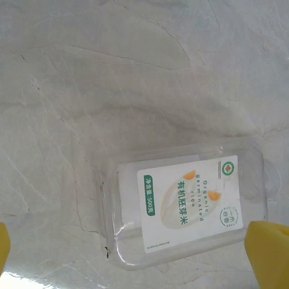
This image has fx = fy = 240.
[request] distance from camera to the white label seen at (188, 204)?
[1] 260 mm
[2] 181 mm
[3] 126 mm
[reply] [2]
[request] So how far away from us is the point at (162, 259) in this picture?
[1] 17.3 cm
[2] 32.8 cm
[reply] [1]
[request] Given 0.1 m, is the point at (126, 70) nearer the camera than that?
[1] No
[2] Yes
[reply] [1]
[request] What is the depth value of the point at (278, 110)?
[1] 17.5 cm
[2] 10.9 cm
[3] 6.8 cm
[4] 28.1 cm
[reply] [4]
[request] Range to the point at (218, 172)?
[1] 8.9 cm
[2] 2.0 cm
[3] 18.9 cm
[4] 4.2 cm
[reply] [3]
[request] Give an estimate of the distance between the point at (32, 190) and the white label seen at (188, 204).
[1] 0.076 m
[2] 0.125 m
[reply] [2]
